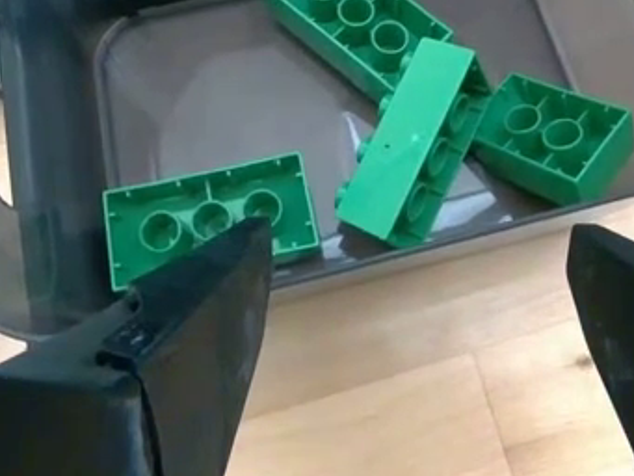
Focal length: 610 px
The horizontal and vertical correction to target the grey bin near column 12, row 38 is 125 millimeters to the left and 25 millimeters up.
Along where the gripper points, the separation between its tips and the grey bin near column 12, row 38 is 96 millimeters.
